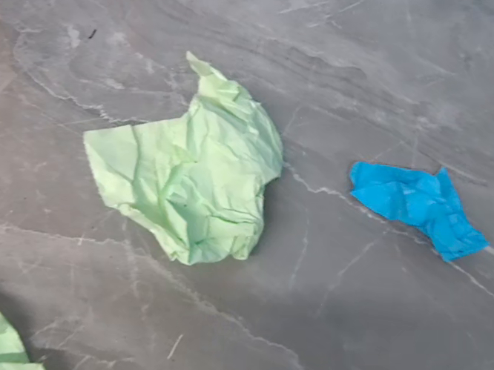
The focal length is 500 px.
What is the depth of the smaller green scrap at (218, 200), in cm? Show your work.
Physical span ≈ 7.2 cm
Opposite edges: (157, 121), (254, 247)
Apparent span = √((254 − 157)² + (247 − 121)²) = 159 px
Depth = focal length × physical span / apparent span = 500 × 7.2 / 159 = 22.6 cm
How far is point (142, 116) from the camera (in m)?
0.298
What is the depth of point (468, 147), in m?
0.273
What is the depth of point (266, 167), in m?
0.237
